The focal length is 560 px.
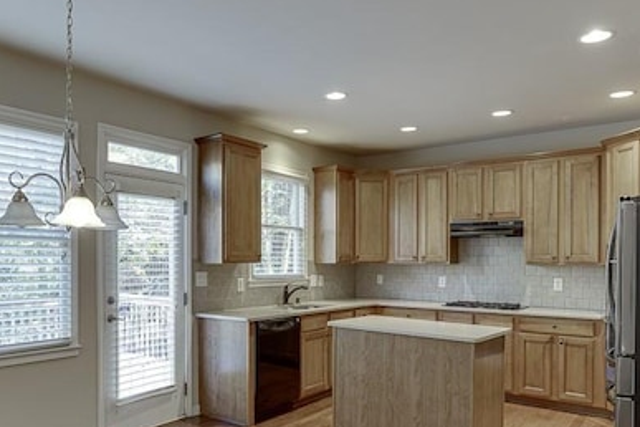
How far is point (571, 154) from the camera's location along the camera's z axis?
5.46 meters

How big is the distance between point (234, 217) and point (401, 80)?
5.64ft

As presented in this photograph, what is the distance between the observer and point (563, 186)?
18.0 ft

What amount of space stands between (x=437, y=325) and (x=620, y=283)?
1.17 m

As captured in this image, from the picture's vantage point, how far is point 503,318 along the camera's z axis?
5.37m

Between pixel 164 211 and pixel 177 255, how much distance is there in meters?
0.39

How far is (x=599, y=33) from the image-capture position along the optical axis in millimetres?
3413

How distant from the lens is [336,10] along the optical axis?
303cm

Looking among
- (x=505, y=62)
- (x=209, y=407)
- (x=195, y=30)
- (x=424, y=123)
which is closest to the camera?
(x=195, y=30)

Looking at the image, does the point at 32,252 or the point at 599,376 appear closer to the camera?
the point at 32,252

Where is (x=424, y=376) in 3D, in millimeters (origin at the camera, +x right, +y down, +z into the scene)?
(669, 1062, 3624)

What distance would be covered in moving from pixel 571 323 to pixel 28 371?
441cm

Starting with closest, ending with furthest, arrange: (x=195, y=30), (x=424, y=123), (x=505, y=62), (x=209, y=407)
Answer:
1. (x=195, y=30)
2. (x=505, y=62)
3. (x=209, y=407)
4. (x=424, y=123)

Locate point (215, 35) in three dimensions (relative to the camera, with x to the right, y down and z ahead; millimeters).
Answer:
(-611, -1021, 3274)

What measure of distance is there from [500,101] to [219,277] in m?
2.80

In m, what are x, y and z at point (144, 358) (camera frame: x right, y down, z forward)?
(-1.38, 1.14, 4.18)

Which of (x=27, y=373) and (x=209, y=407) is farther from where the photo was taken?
(x=209, y=407)

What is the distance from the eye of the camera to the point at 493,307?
568 centimetres

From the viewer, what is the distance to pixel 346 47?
11.6ft

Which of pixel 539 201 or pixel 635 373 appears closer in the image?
pixel 635 373

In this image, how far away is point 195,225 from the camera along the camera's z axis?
4714 millimetres

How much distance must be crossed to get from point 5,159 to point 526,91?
12.4 feet

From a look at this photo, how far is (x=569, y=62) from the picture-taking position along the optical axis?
3.89 metres
